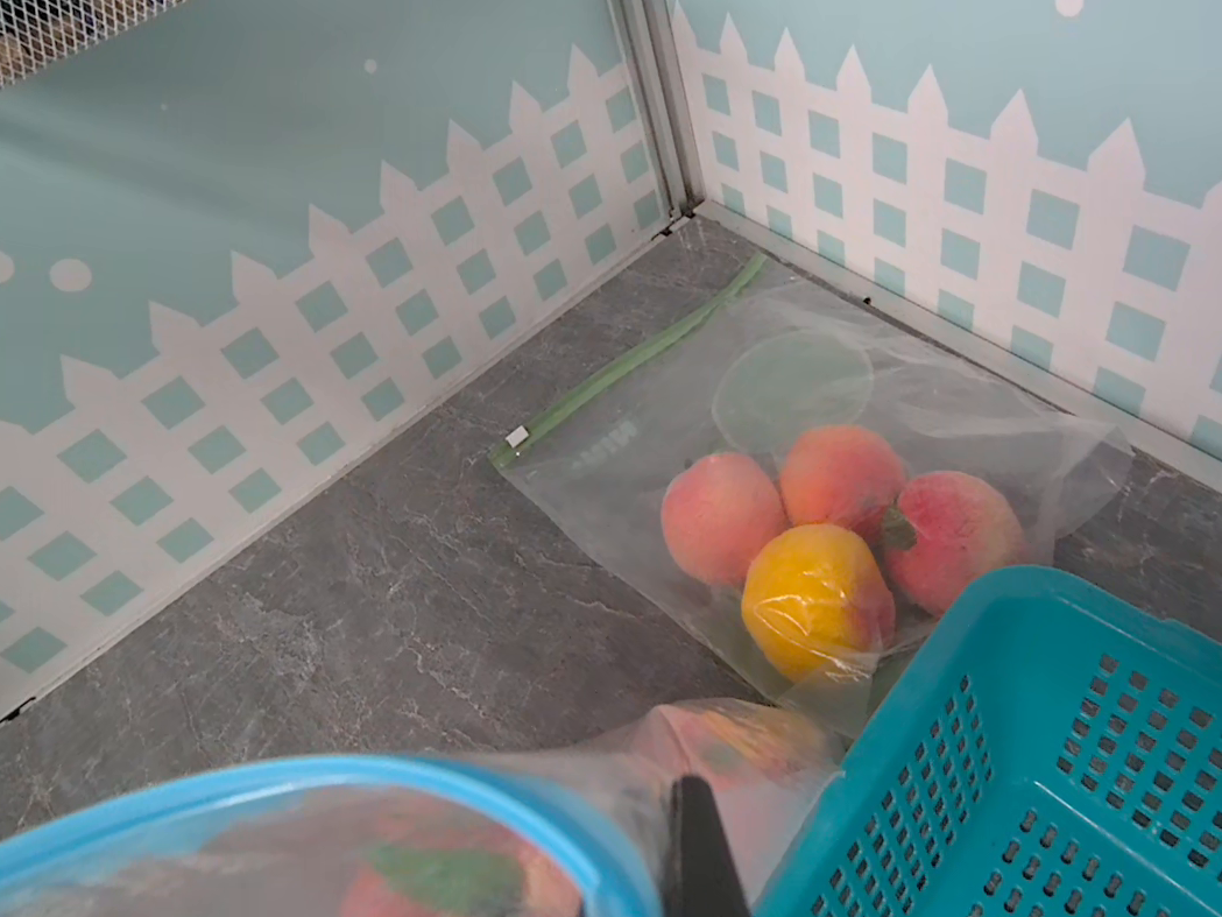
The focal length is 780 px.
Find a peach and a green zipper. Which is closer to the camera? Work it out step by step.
Peach: at (719, 506), depth ≈ 43.0 cm
Green zipper: at (672, 336), depth ≈ 60.8 cm
Comparison: 43.0 < 60.8
Answer: peach
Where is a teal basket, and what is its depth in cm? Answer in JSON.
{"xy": [1131, 900], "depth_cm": 32.5}
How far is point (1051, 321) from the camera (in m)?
0.51
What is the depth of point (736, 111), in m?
0.64
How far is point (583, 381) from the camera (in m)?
0.60
